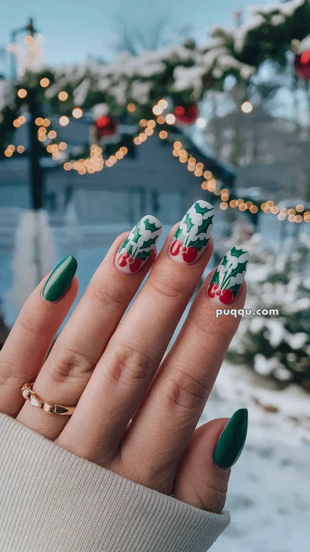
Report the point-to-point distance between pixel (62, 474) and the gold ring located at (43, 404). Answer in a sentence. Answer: Going straight from pixel (62, 474) to the gold ring located at (43, 404) covers 2.4 cm.
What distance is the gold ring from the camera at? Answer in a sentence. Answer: From where the picture was taken, the gold ring is about 16.1 cm away.
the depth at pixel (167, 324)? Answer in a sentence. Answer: Measured from the camera, pixel (167, 324) is 15.9 cm away.
